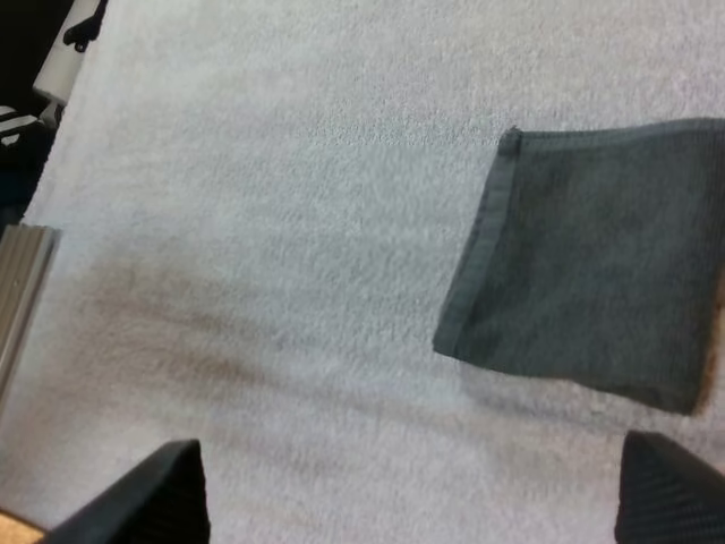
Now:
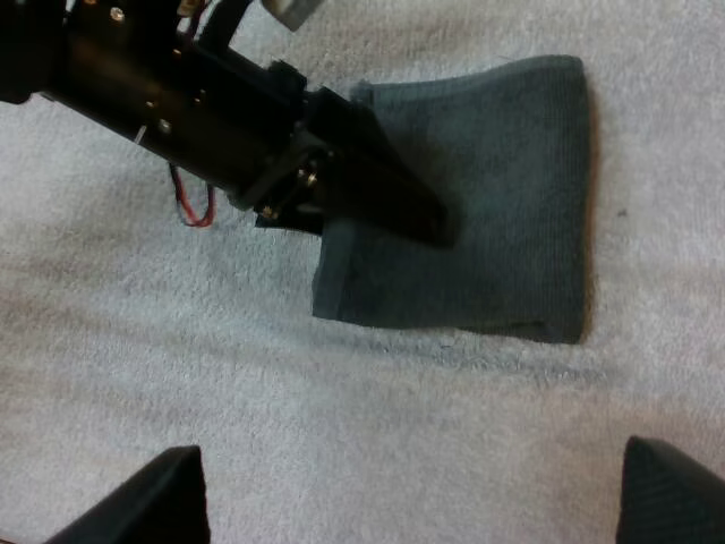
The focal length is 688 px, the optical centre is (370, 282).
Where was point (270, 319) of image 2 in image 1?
[413, 377]
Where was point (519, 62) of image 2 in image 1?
[673, 122]
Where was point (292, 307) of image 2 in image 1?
[436, 366]
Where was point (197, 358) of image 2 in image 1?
[343, 413]
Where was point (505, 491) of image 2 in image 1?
out of view
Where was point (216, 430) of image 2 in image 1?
[361, 485]
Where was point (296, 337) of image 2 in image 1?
[439, 396]
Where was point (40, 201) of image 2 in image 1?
[204, 260]
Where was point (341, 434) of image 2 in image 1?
[486, 499]
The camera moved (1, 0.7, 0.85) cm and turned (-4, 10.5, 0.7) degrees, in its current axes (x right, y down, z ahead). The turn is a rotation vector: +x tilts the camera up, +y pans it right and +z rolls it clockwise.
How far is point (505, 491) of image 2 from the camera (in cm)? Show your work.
Match in image 1: out of view, so can't triangulate
Depth ≈ 35.7 cm
